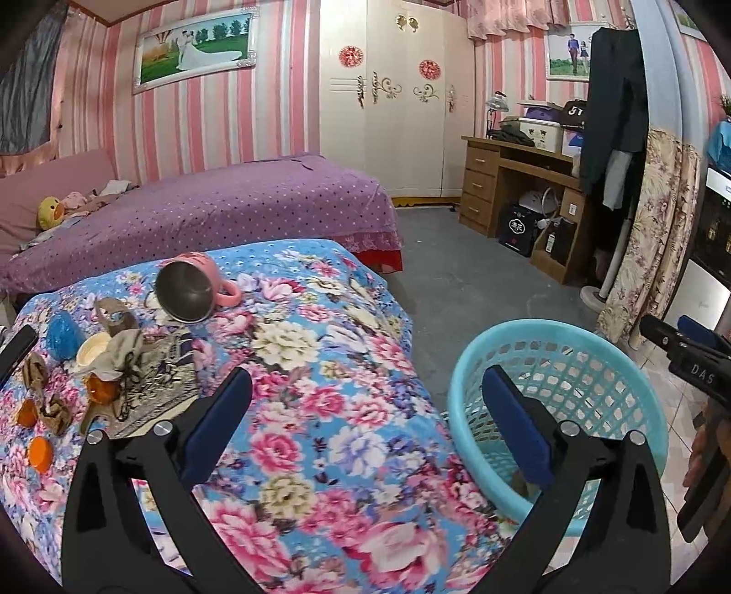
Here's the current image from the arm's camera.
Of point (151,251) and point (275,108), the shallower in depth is point (151,251).
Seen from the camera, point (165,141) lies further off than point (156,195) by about 0.8 metres.
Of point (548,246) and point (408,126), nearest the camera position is point (548,246).
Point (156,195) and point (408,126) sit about 2.1 metres from each other.
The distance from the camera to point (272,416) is 0.2 metres.
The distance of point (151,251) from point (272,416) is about 0.9 metres.
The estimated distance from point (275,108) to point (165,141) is 1.2 metres.
